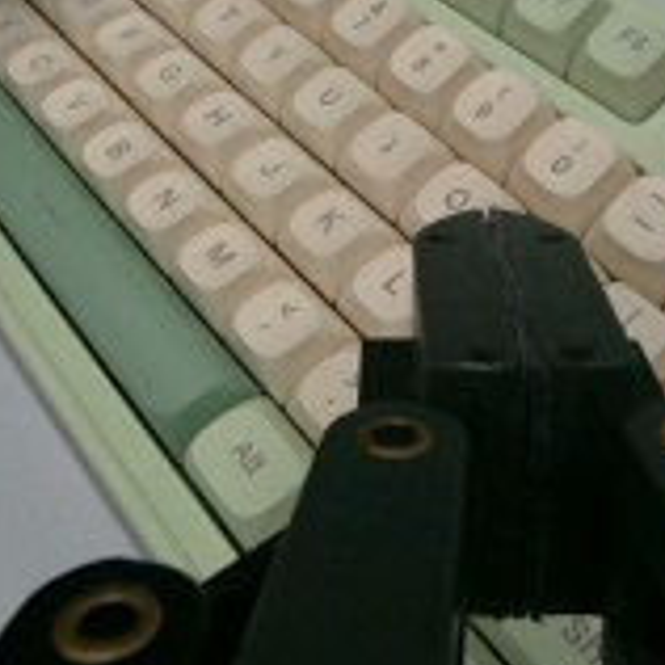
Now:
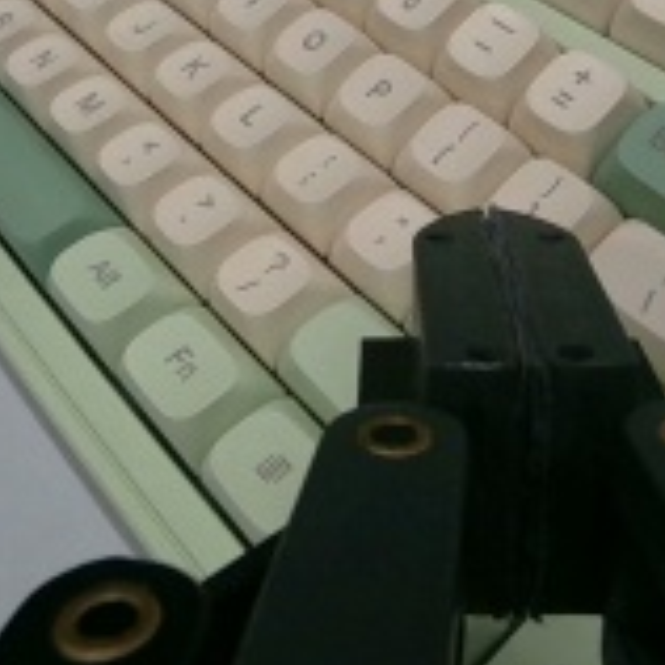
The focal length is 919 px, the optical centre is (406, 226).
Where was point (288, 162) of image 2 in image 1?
hidden
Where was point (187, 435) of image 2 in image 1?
hidden
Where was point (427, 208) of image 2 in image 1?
hidden
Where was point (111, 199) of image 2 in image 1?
[245, 363]
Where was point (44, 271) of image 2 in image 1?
[180, 444]
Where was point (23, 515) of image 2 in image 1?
out of view
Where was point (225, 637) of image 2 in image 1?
on the gripper
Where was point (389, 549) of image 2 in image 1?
on the gripper
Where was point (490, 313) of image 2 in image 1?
on the gripper
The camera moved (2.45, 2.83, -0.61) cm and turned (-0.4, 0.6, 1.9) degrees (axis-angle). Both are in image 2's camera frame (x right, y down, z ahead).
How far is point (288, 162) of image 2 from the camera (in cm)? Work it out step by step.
Same point in image 1: hidden, so can't triangulate
Depth: about 15.6 cm
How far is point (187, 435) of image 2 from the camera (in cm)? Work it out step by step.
Same point in image 1: hidden, so can't triangulate
Depth: about 13.2 cm
